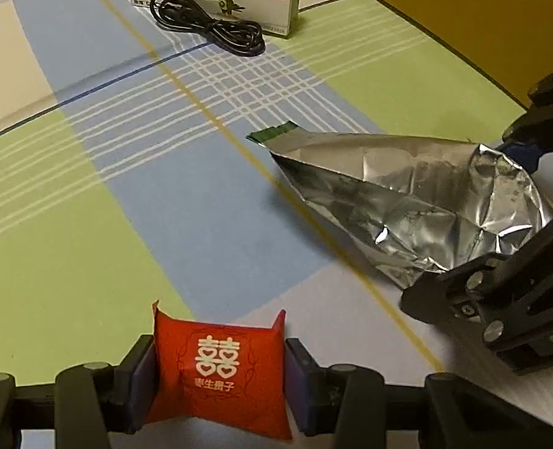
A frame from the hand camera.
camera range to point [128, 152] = 22.3 centimeters
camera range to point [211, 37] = 28.1 centimeters
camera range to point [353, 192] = 16.3 centimeters
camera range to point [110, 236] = 19.4 centimeters
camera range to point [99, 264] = 18.6 centimeters
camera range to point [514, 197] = 16.4 centimeters
